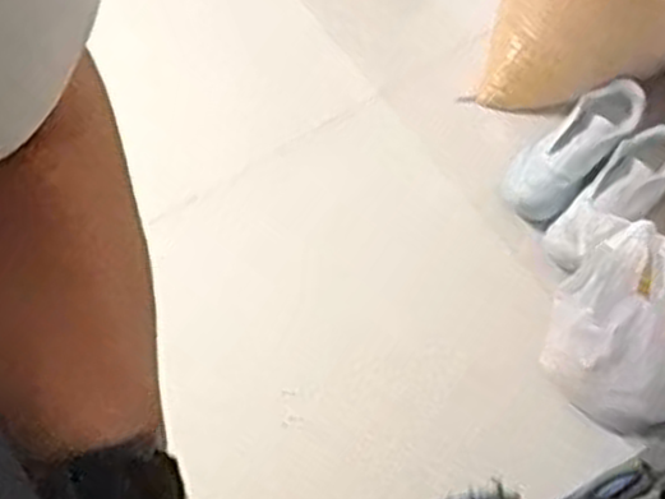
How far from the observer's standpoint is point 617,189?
4.674ft

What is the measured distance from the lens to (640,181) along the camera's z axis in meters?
1.427

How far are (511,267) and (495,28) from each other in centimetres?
36.8

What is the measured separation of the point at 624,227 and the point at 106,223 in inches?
38.75

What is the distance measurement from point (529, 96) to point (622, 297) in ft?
1.383

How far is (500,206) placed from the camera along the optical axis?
1485mm

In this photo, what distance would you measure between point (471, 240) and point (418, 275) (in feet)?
0.318

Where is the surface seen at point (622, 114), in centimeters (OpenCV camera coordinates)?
(43.4, -20.2, 146.1)

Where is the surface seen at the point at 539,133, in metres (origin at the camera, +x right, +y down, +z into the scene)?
(0.317, -0.176, 1.501)

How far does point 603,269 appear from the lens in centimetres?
124.6

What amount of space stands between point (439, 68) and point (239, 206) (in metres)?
0.398

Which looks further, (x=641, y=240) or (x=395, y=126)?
(x=395, y=126)

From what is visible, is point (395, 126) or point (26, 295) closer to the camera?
point (26, 295)

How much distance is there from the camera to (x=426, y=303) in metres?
1.489

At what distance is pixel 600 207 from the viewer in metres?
1.432

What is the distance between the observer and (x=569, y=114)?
146.1 centimetres

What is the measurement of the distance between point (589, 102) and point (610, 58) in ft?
0.251

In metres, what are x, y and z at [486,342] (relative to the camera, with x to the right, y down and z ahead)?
(0.227, 0.135, 1.426)

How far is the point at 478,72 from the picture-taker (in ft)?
5.153

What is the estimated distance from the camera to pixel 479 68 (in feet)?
5.142

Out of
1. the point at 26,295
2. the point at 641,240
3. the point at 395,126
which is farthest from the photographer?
the point at 395,126

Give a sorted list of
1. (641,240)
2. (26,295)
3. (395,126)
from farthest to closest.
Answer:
(395,126)
(641,240)
(26,295)
